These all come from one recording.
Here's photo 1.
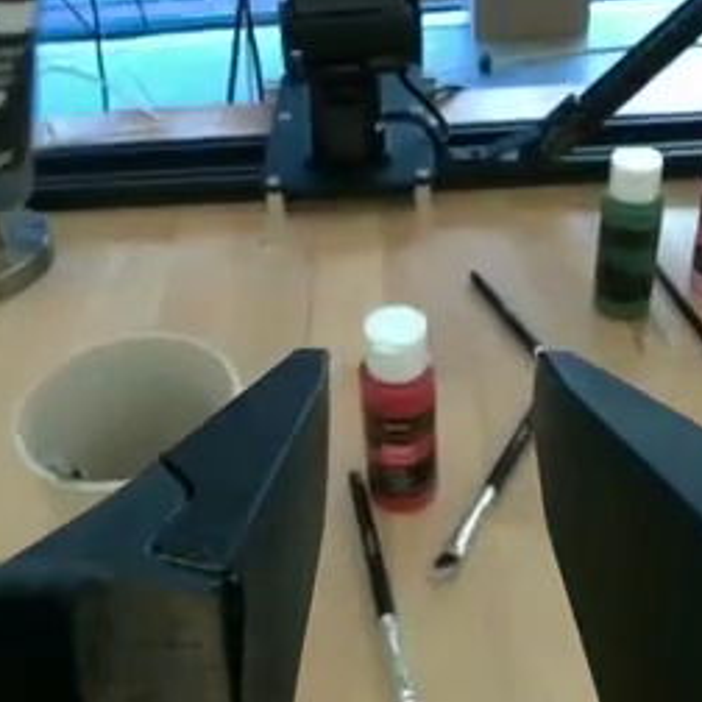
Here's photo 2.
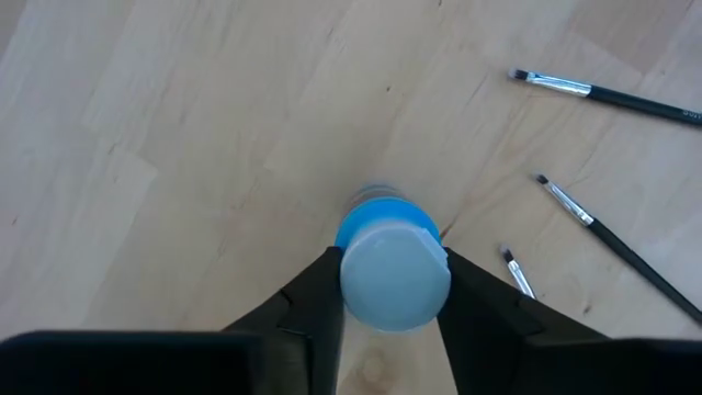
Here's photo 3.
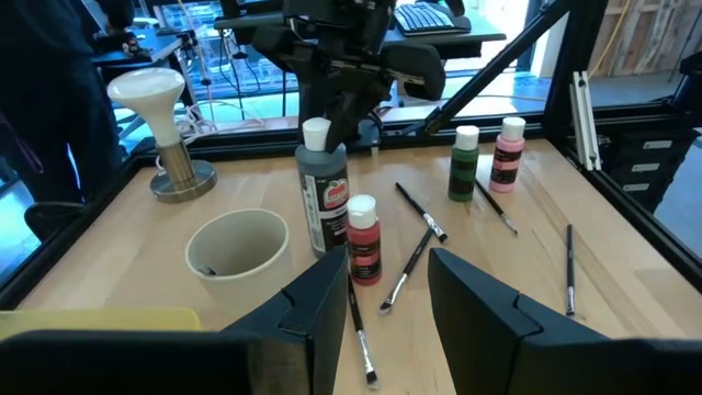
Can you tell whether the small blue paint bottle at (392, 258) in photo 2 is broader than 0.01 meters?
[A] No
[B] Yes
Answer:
B
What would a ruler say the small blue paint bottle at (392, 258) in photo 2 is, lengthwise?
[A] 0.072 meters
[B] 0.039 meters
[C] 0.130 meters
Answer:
B
